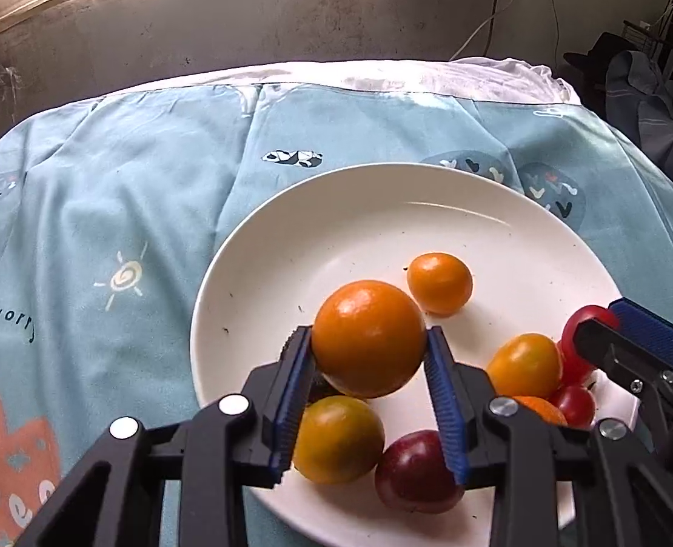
whats closer to the camera point (578, 87) or point (525, 319)
(A) point (578, 87)
(B) point (525, 319)
B
the depth at point (615, 2)?
(A) 104.0 cm
(B) 73.9 cm
B
Between point (404, 265) and point (643, 0), how much farther out is the latter?
(A) 25.0 cm
(B) 13.6 cm
(C) 45.8 cm
(D) 84.0 cm
C
How much distance separates the camera from point (313, 130)?
(A) 61.3 cm
(B) 34.8 cm
(C) 107.9 cm
B
Say the depth of point (95, 240).
(A) 23.6 cm
(B) 99.6 cm
(C) 48.5 cm
(D) 204.5 cm
A
